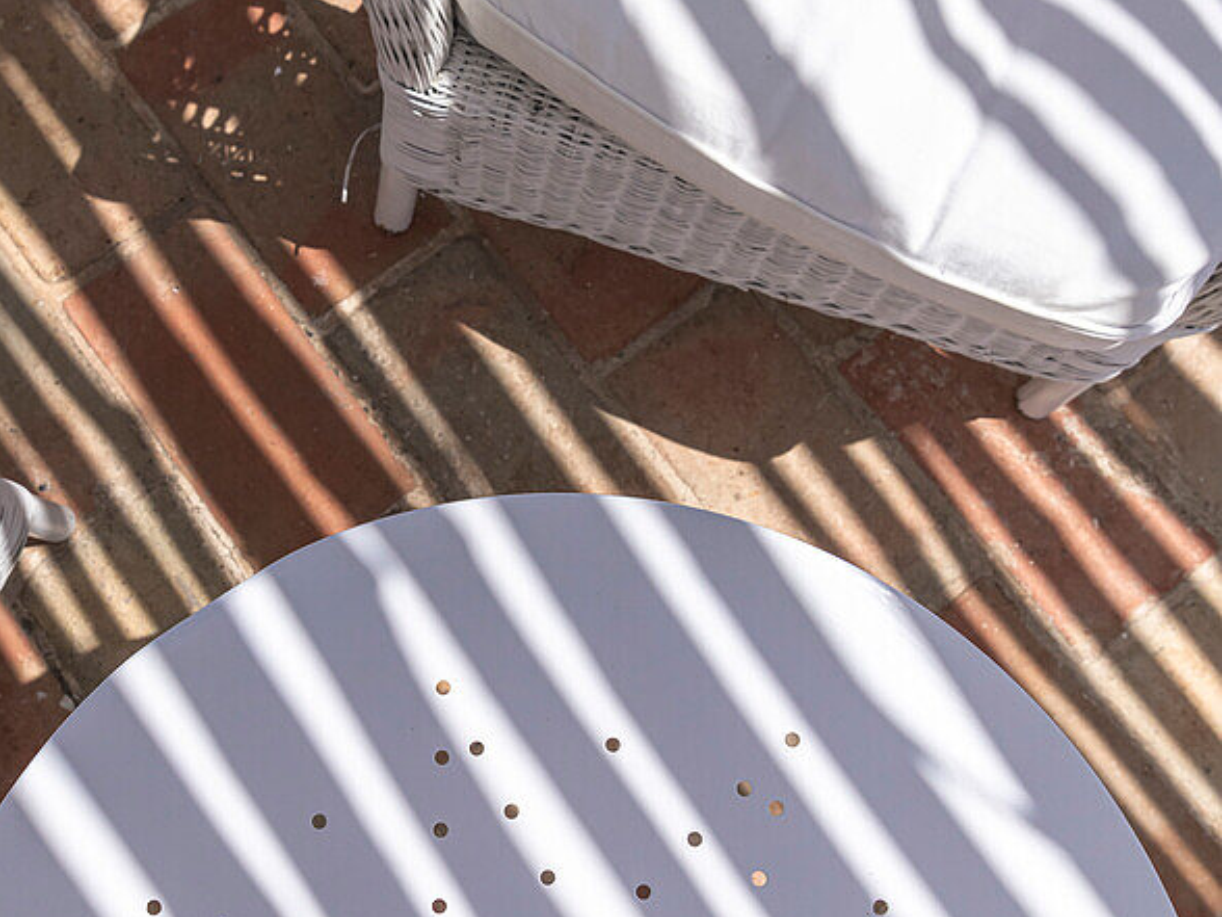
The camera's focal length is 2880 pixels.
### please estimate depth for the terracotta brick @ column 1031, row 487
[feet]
6 ft

